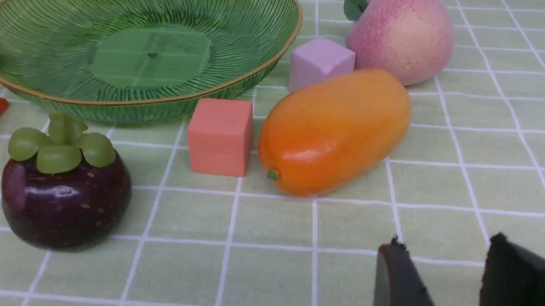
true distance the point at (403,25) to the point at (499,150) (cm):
11
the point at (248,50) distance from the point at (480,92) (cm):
19
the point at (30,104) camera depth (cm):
35
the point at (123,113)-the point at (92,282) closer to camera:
point at (92,282)
